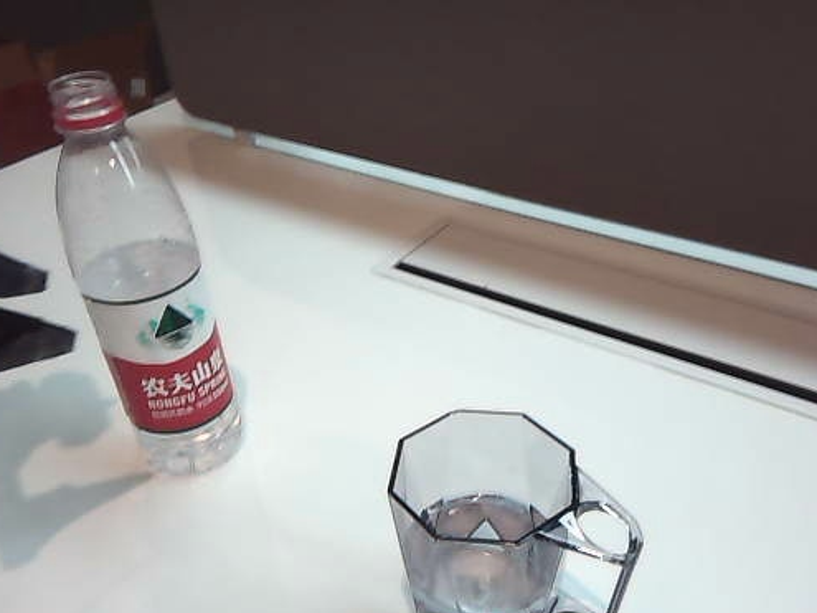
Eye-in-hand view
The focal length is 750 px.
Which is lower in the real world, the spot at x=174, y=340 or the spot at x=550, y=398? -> the spot at x=550, y=398
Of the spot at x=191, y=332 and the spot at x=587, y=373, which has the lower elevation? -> the spot at x=587, y=373
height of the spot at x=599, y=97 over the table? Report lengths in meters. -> 0.127 m
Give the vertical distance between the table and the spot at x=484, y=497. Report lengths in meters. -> 0.050 m
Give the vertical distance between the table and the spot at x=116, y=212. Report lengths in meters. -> 0.174 m
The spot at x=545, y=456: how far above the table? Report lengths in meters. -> 0.092 m
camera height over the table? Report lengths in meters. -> 0.330 m
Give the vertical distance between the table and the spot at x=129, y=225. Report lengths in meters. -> 0.167 m
